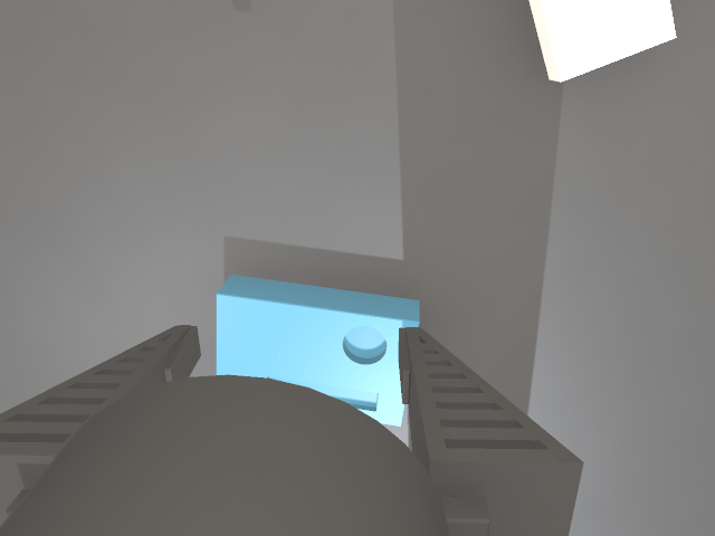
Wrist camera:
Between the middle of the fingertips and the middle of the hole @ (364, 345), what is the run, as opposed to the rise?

5.0 centimeters.

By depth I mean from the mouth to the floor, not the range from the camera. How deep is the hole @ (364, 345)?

0.6 centimeters.

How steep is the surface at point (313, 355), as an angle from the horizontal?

0°.

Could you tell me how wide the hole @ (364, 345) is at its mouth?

2.2 centimeters.

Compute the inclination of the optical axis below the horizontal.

67°.

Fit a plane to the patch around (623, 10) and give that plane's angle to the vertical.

90°.

